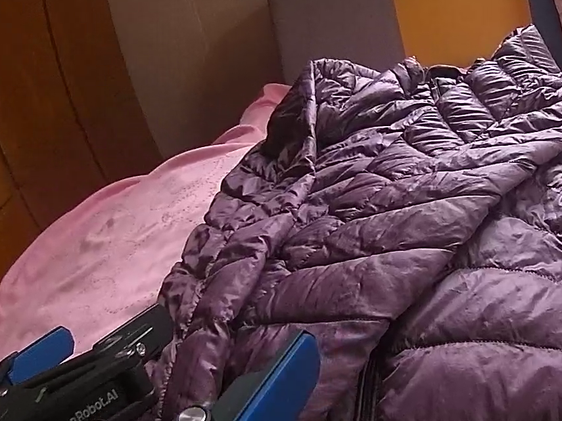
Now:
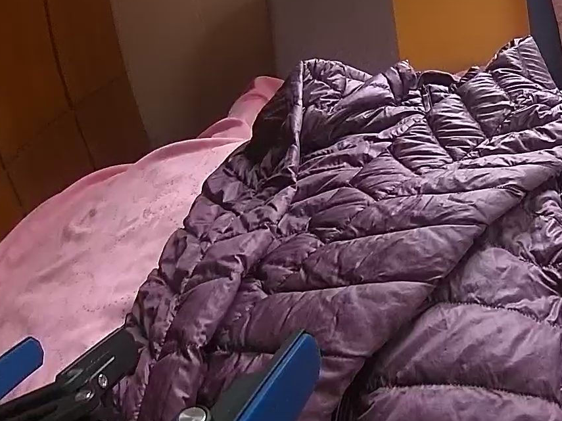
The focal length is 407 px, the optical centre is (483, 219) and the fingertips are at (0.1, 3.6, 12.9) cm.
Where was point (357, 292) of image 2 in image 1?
[379, 260]
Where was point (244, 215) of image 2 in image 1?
[265, 204]
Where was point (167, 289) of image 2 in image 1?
[191, 277]
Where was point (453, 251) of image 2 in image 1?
[470, 219]
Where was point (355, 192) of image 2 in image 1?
[372, 176]
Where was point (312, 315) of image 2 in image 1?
[336, 284]
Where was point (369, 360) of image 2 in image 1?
[394, 323]
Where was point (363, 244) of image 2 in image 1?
[382, 218]
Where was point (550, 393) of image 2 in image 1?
out of view
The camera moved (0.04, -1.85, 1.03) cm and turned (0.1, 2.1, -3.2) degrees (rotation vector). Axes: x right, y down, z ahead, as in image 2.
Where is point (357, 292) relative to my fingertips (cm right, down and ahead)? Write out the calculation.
Match in image 1: (379, 260)
Lens distortion: too large to triangulate
Estimated depth ≈ 19.6 cm
Right of the camera ≈ -6.4 cm
Down from the camera ≈ 3.7 cm
Offset = (right, down, depth) − fingertips = (-6.4, 3.7, 19.6) − (0.1, 3.6, 12.9) = (-6.5, 0.1, 6.7) cm
Would closing now pinch that exact spot? no
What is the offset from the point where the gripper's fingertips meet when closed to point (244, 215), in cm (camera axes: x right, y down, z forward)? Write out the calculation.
Match in image 1: (265, 204)
Lens distortion: too large to triangulate
Estimated depth ≈ 26.5 cm
Right of the camera ≈ -17.8 cm
Down from the camera ≈ -0.3 cm
Offset = (right, down, depth) − fingertips = (-17.8, -0.3, 26.5) − (0.1, 3.6, 12.9) = (-17.9, -3.9, 13.6) cm
Would closing now pinch that exact spot? no
